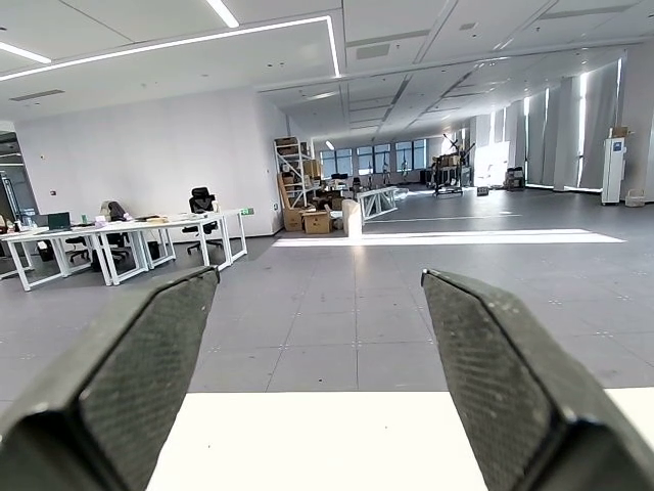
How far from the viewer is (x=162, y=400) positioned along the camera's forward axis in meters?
0.072

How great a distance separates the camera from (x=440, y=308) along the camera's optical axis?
0.088m

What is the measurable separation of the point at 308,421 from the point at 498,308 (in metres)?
0.440

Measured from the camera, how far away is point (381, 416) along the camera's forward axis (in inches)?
17.24

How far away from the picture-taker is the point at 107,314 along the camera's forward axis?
65 millimetres

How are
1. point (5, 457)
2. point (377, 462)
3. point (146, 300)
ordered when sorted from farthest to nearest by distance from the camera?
point (377, 462) → point (146, 300) → point (5, 457)

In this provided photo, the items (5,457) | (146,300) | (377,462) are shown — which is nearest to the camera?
(5,457)

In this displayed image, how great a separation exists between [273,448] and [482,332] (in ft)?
1.388

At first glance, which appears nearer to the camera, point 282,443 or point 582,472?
point 582,472

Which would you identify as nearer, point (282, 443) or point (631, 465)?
point (631, 465)

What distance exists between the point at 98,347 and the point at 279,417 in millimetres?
453

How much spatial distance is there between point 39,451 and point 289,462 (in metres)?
0.403

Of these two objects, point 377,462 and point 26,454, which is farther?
point 377,462

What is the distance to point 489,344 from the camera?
6.6 cm

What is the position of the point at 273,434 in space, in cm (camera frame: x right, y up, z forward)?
(-7.3, -23.9, 42.9)

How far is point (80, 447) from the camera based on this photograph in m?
0.052

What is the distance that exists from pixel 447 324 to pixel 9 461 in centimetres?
9.2

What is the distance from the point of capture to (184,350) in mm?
82

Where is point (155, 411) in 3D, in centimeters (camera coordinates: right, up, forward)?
(-3.8, -3.4, 7.0)

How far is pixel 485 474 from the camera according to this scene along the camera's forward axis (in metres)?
0.074

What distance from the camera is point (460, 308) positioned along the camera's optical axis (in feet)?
0.253

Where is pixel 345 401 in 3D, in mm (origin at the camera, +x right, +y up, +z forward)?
(30, -214, 473)

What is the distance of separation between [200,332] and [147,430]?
3.0cm
